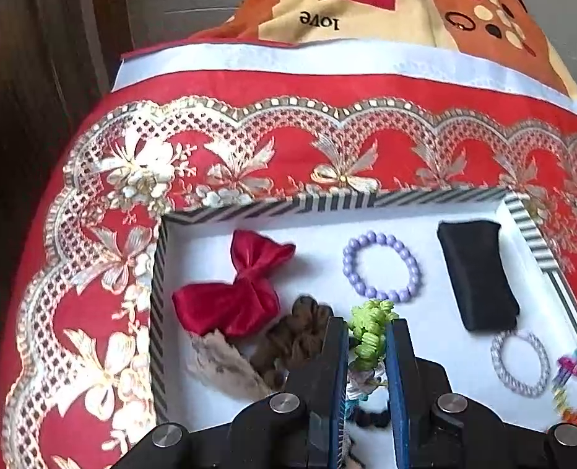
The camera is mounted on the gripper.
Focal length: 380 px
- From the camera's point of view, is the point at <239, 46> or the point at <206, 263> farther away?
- The point at <239, 46>
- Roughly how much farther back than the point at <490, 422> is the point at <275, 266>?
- Approx. 24.7 centimetres
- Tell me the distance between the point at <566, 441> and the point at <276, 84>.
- Approx. 41.7 centimetres
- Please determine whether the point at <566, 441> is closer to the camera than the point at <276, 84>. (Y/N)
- Y
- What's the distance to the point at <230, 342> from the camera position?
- Approx. 25.3 centimetres
